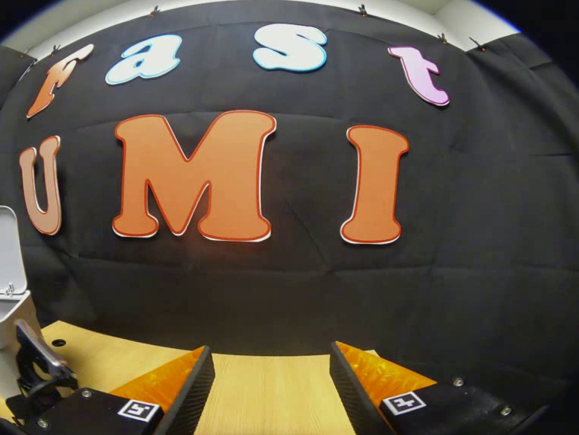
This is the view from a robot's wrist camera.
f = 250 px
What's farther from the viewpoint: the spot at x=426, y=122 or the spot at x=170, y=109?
The spot at x=426, y=122 is more distant.
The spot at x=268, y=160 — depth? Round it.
19 inches from the camera.
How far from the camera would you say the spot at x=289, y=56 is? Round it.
That's 19 inches.
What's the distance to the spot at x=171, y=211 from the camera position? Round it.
Somewhere near 18 inches.
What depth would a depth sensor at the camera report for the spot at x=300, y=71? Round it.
Depth: 19 inches.
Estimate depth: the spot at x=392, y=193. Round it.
20 inches or so.
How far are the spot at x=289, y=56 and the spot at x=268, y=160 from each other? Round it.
About 13 inches apart.
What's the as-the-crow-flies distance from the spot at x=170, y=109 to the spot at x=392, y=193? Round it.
Around 21 inches, point to point.
